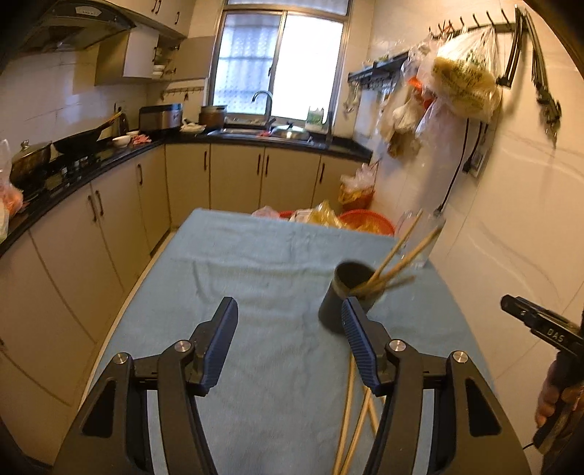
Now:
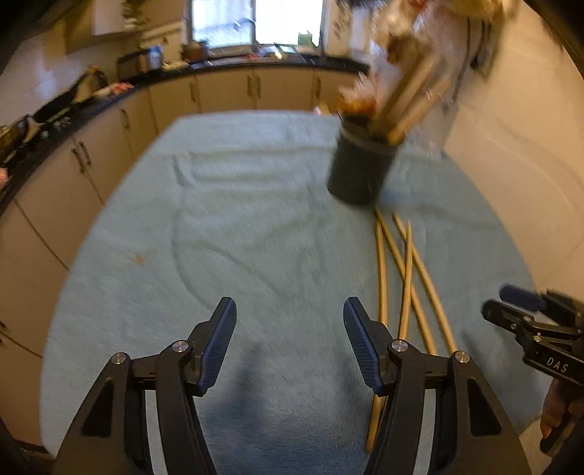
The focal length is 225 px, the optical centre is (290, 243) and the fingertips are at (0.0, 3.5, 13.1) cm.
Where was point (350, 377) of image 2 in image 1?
[319, 453]
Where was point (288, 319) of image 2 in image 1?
[283, 417]
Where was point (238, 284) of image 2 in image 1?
[249, 393]
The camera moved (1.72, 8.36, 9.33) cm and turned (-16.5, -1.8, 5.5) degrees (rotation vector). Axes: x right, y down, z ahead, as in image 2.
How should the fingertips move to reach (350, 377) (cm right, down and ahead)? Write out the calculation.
In image 1: (319, 453)
Lens distortion: too large to triangulate
Estimated depth ≈ 14.7 cm
Right of the camera ≈ 4.6 cm
Down from the camera ≈ 10.3 cm
From the fingertips = (right, down, depth) − fingertips = (4.6, 10.3, 14.7) − (0.0, 3.5, 13.1) = (4.6, 6.8, 1.6) cm
Is that point where the fingertips would close? no
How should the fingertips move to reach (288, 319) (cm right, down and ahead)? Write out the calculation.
In image 1: (283, 417)
Lens distortion: too large to triangulate
Estimated depth ≈ 17.7 cm
Right of the camera ≈ -0.2 cm
Down from the camera ≈ 6.2 cm
From the fingertips = (right, down, depth) − fingertips = (-0.2, 6.2, 17.7) − (0.0, 3.5, 13.1) = (-0.2, 2.7, 4.6) cm
Is that point where the fingertips would close? no
